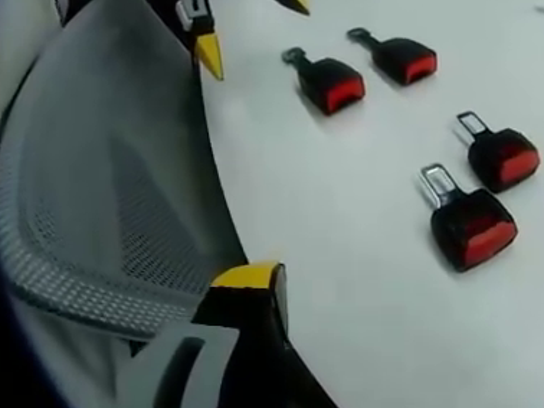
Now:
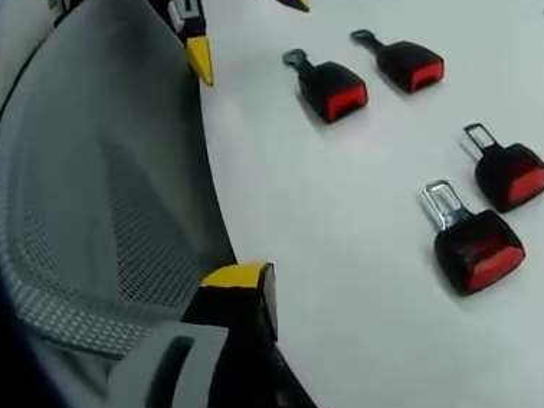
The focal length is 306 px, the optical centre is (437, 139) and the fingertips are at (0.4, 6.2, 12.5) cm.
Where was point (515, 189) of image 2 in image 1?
[506, 170]
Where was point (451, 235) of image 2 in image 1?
[445, 213]
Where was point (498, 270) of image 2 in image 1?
[492, 245]
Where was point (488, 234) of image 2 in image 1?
[481, 212]
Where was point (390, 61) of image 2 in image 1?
[385, 56]
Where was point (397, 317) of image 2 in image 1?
[397, 294]
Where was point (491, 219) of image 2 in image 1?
[484, 198]
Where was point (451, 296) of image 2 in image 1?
[447, 272]
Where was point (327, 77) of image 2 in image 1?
[325, 72]
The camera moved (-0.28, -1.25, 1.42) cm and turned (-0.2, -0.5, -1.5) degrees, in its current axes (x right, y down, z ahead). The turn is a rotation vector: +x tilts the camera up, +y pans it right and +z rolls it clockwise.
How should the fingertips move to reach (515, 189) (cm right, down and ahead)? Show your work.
Match in image 1: (506, 170)
Lens distortion: small
With the camera's turn undone = (506, 170) rotated by (0.2, 0.5, 1.5) degrees = (508, 171)
Shift in y = 171 - 189 = -18 px
Pixels from centre = 171 - 139 = 32 px
Depth = (focal length × move down - pixels from centre × move ahead) / shift = (306 × (-1.25) - 32 × 1.42) / (-18) = (-382.5 - 45.44) / (-18) = -427.94 / (-18) = 23.8 cm
Right of the camera ≈ 6.3 cm
Down from the camera ≈ 4.0 cm
From the fingertips = (right, down, depth) - fingertips = (6.3, 4.0, 23.8) - (0.4, 6.2, 12.5) = (5.9, -2.2, 11.3) cm
Between the fingers? no
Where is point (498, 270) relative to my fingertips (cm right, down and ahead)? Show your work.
Match in image 1: (492, 245)
Lens distortion: too large to triangulate
Estimated depth ≈ 18.8 cm
Right of the camera ≈ 4.1 cm
Down from the camera ≈ 8.7 cm
From the fingertips = (right, down, depth) - fingertips = (4.1, 8.7, 18.8) - (0.4, 6.2, 12.5) = (3.7, 2.5, 6.3) cm
Between the fingers? no
